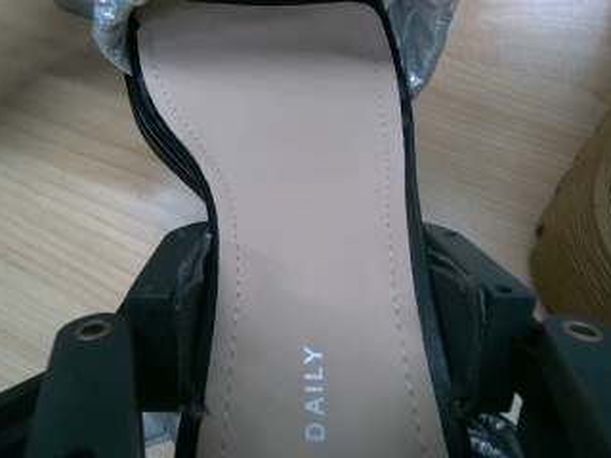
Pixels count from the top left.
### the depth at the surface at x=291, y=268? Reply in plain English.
The distance between the lens and the surface at x=291, y=268 is 8.2 cm.

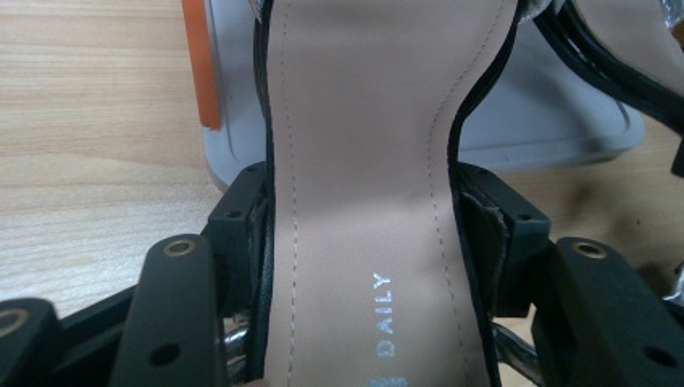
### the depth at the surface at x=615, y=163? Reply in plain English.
The distance between the lens and the surface at x=615, y=163 is 20.5 cm.

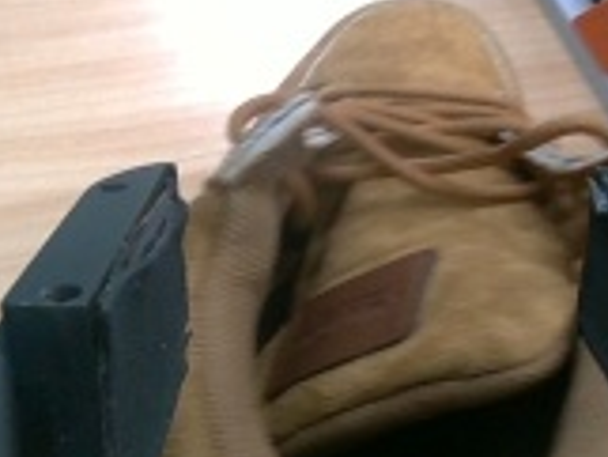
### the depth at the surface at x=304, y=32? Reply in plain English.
The distance between the lens and the surface at x=304, y=32 is 38.5 cm.

